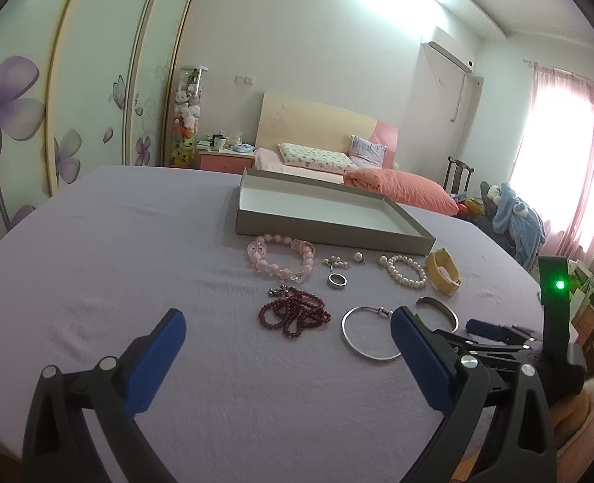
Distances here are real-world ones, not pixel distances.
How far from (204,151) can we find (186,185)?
5.418 feet

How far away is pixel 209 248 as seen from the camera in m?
0.28

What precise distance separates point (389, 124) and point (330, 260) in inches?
104.58

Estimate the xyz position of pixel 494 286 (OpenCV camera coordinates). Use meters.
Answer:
(0.391, 0.088, 0.366)

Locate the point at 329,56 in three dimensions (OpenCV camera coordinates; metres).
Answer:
(0.332, -1.802, 1.905)

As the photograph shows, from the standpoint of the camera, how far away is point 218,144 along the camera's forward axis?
6.310 feet

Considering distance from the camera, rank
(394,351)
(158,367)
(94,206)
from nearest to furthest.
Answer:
1. (158,367)
2. (394,351)
3. (94,206)

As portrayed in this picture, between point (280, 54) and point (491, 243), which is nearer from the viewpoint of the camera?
point (491, 243)

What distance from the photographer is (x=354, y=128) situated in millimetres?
2285

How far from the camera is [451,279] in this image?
0.33 m

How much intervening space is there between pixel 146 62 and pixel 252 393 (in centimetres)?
185.5

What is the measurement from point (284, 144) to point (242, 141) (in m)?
0.42

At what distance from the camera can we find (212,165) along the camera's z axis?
1.92 meters

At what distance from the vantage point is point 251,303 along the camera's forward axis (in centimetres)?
22.2

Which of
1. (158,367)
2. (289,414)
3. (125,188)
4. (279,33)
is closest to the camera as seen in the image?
(158,367)

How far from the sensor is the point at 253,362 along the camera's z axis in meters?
0.17

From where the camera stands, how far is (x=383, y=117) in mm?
2339

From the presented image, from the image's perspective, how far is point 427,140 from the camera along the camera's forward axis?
2.59m

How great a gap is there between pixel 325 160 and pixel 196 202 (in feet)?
5.80

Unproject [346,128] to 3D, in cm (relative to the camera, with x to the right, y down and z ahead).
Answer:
(50.6, -113.2, 226.9)

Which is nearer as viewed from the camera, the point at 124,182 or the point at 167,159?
the point at 124,182

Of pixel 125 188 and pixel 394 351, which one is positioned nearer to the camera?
pixel 394 351

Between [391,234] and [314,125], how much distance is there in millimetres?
2140
